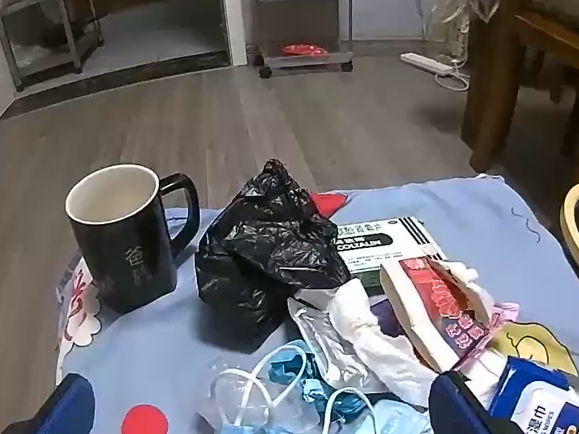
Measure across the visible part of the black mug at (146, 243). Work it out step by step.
Physical size ≈ 12.5 cm
Opposite edges: (117, 164), (165, 294)
Size in the image = √((165 - 117)² + (294 - 164)²) = 139 px
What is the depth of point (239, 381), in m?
0.25
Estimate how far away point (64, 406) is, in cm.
9.0
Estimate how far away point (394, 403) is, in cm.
27.4
